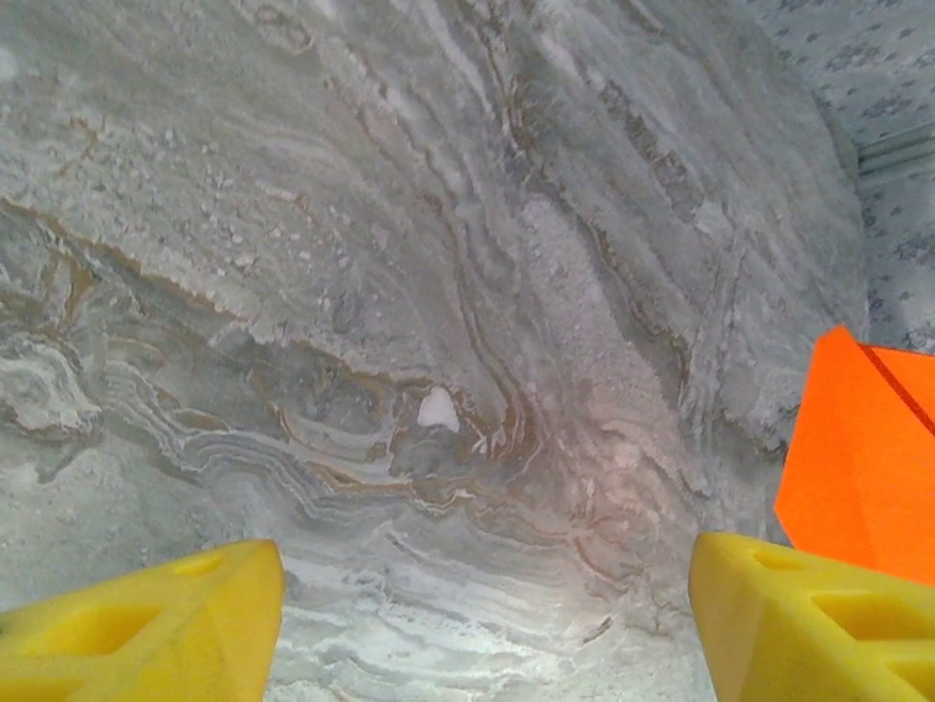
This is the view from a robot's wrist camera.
How far should I advance the hand so its fingertips are level with the orange paper at pixel (x=862, y=454)?

Approximately 15.9 centimetres.

is the orange paper at pixel (x=862, y=454) more right than the gripper fingers
(Y/N)

Y.

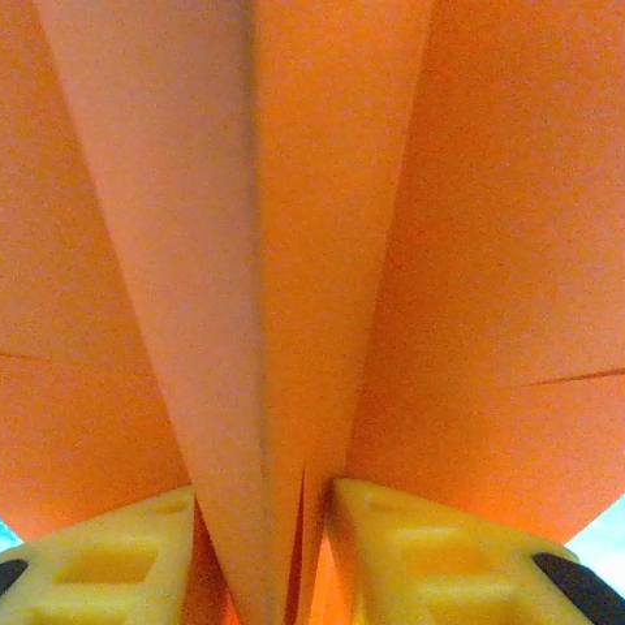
is the orange paper plane at pixel (x=156, y=236) more right than the gripper fingers
(Y/N)

N.

